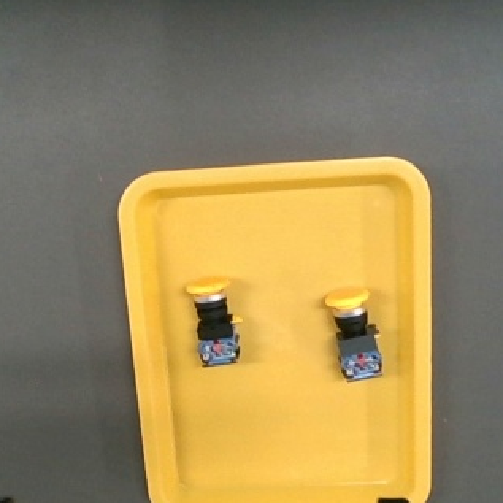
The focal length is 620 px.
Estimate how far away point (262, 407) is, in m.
0.591
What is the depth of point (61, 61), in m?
0.541
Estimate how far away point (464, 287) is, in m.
0.553
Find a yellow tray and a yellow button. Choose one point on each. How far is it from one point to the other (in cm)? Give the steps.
Yellow tray: pixel (257, 440), depth ≈ 59.8 cm
Yellow button: pixel (341, 300), depth ≈ 52.9 cm
Difference in the image plane ≈ 15.2 cm
Depth difference = 59.8 − 52.9 = 6.9 cm
Distance = √(difference in the image plane² + depth difference²) = √(15.2² + 6.9²) = 16.7 cm
